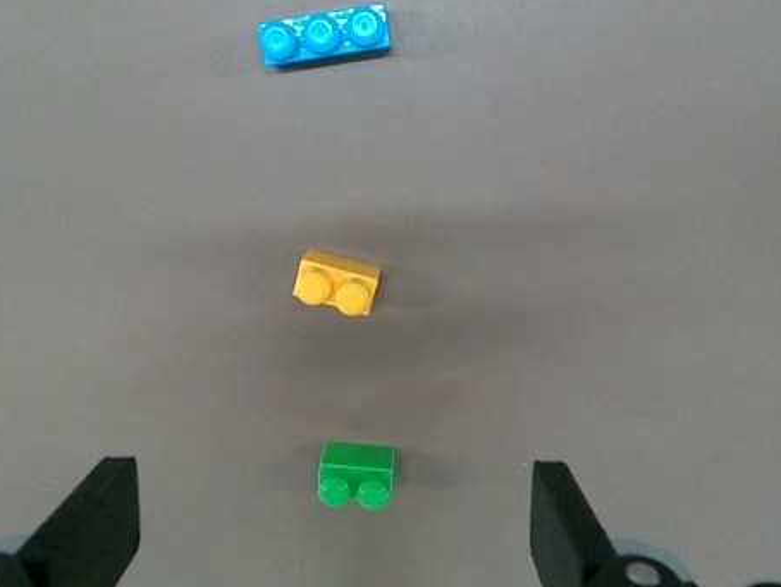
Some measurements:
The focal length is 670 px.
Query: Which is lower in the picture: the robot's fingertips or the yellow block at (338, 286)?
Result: The robot's fingertips are lower in the picture.
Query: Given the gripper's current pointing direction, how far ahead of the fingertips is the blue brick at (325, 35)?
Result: 32.5 centimetres or so.
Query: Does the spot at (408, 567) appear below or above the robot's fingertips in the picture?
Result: In the picture, the spot at (408, 567) is below the robot's fingertips.
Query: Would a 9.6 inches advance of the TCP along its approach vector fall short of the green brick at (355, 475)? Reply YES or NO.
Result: YES
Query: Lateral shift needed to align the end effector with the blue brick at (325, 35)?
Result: Just about 2.9 centimetres left.
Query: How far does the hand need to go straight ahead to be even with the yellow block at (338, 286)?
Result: 35.3 centimetres.
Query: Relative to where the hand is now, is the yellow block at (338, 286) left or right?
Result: Left.
